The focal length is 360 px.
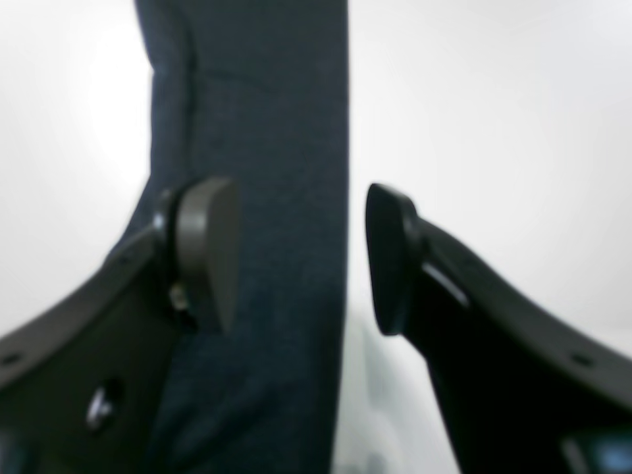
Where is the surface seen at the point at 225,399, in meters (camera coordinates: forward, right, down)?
(0.160, -0.041, 0.073)

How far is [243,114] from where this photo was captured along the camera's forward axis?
0.180 metres

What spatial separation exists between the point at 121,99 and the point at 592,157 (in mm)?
231

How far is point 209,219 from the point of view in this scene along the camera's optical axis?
84 mm

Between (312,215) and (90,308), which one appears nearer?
(90,308)

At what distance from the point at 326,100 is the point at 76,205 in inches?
5.37

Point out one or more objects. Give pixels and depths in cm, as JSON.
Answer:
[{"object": "sleeve", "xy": [253, 132], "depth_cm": 17.9}]

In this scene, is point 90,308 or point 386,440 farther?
point 386,440

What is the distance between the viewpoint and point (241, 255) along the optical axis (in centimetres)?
17.1

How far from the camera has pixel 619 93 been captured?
0.173m

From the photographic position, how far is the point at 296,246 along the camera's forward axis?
0.170 meters

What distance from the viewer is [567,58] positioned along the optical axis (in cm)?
17.7

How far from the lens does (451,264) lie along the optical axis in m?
0.079

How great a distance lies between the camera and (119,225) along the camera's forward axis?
175mm

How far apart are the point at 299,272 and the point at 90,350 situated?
0.113m

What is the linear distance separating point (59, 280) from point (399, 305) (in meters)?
0.168

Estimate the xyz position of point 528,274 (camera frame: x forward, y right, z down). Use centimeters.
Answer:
(16.2, 9.3, 1.7)
